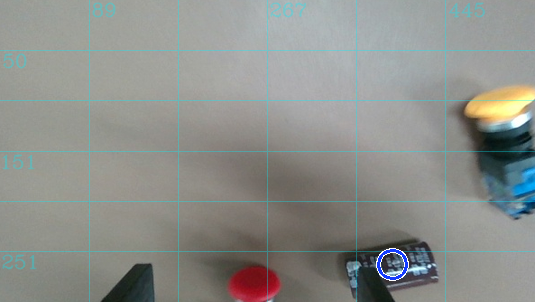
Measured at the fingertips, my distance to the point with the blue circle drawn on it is 12.3 cm.
